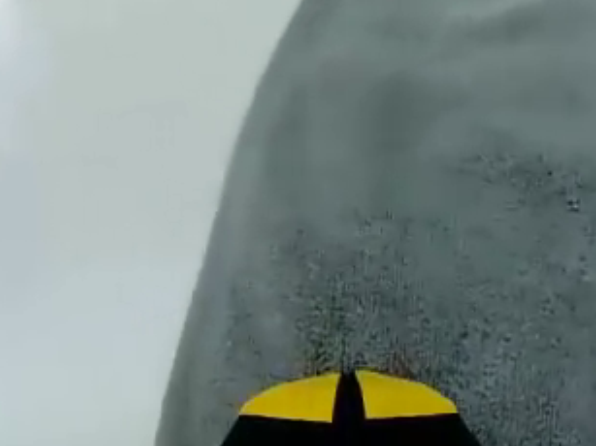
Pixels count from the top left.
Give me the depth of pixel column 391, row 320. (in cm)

It's roughly 11.9 centimeters from the lens.

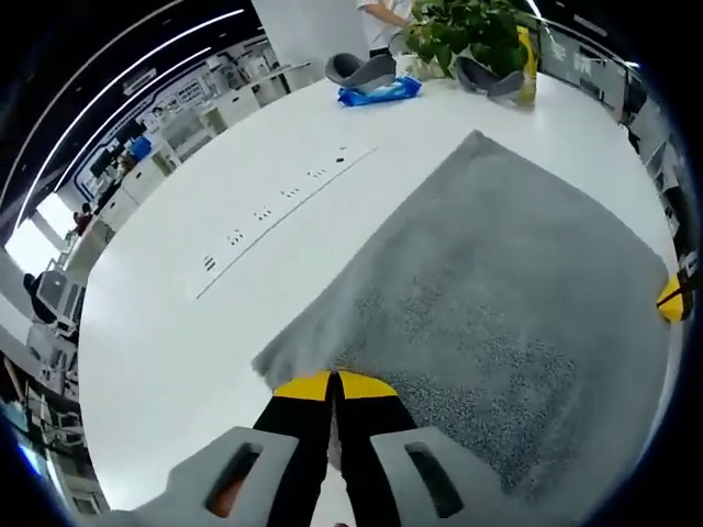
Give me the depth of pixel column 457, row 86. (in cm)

It's roughly 40.4 centimeters from the lens.

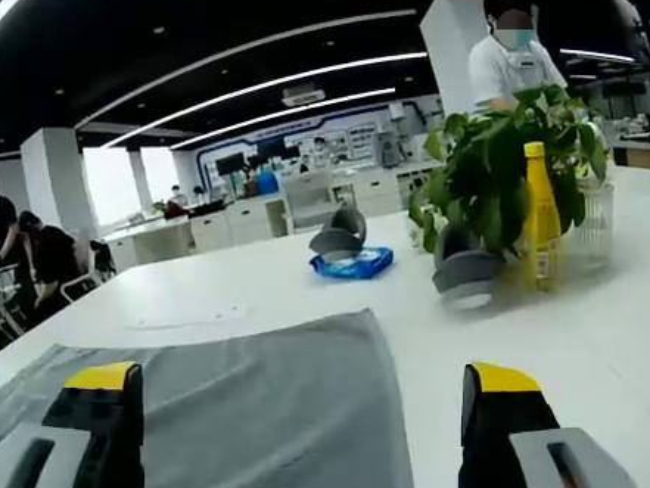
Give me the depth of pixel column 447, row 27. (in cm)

It's roughly 266.8 centimeters from the lens.

